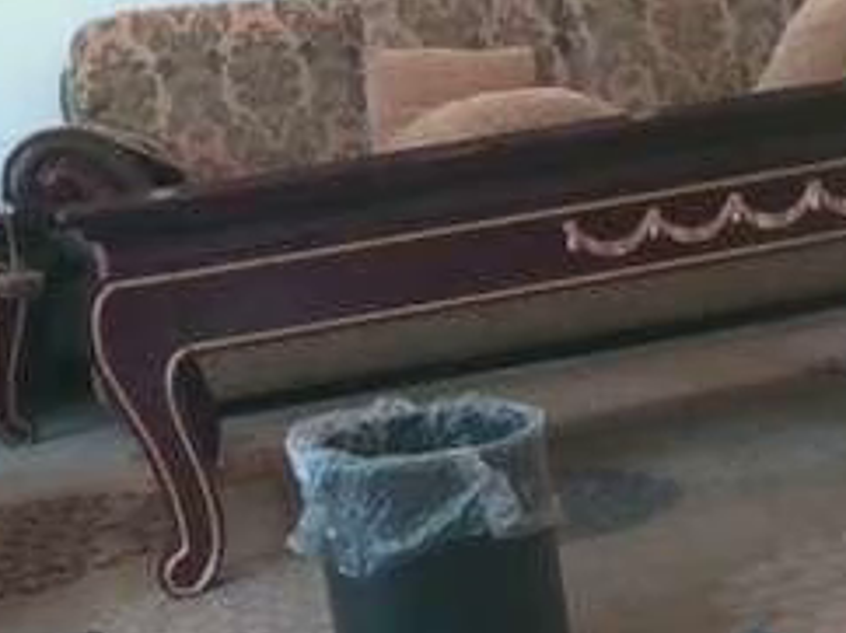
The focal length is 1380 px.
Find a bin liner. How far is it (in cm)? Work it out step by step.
Pixel: (403, 480)
Opposite edges: (302, 500), (547, 459)
Apparent size = √((547 − 302)² + (500 − 459)²) = 248 px
True size ≈ 21.7 cm
Depth = focal length × true size / apparent size = 1380 × 21.7 / 248 = 120.8 cm
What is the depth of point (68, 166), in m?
2.92
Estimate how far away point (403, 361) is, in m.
3.02
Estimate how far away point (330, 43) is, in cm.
356.7
